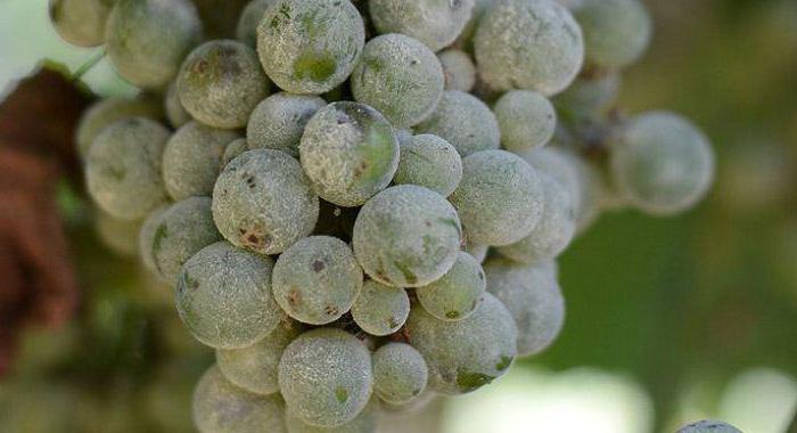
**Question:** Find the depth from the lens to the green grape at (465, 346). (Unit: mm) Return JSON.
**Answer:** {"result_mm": 209}

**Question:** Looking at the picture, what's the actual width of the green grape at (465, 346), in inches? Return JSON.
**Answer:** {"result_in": 0.5}

